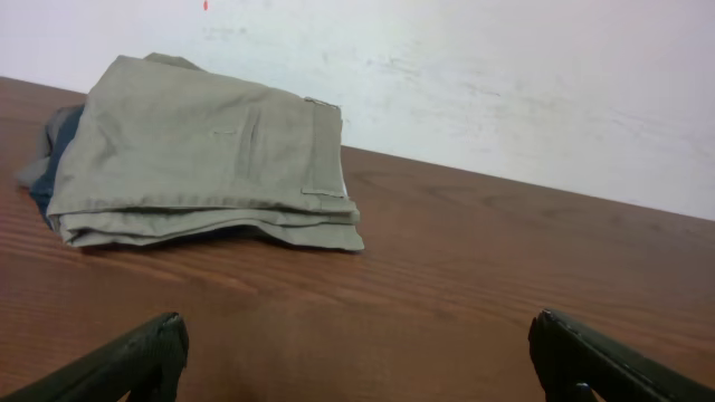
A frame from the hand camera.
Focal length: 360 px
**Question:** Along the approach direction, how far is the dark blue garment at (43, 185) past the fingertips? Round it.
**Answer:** About 22 cm.

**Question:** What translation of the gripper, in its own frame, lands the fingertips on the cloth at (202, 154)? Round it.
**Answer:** Left: 15 cm, down: 4 cm, forward: 25 cm.

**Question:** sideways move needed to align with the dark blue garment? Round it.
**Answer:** Left: 28 cm.

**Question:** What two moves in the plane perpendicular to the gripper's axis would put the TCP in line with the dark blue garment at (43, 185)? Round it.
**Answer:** Left: 28 cm, down: 5 cm.

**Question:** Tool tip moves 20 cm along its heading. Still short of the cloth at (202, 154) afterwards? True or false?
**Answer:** True.

